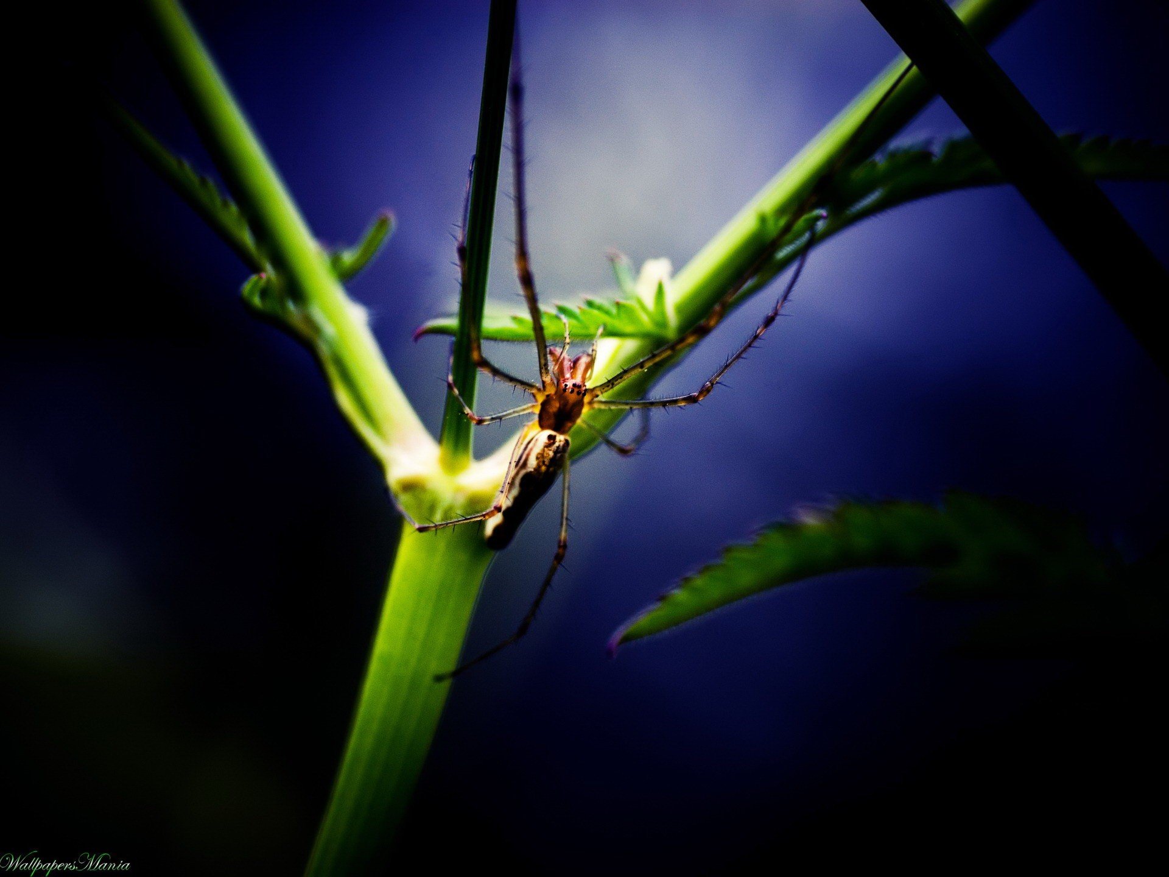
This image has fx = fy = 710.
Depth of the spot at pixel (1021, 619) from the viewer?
That's 29 mm.
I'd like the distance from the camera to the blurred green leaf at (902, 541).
Approximately 33 mm.
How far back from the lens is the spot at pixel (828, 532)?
It's 35 mm away.
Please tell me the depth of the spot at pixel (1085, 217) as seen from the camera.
It's about 31 mm away.
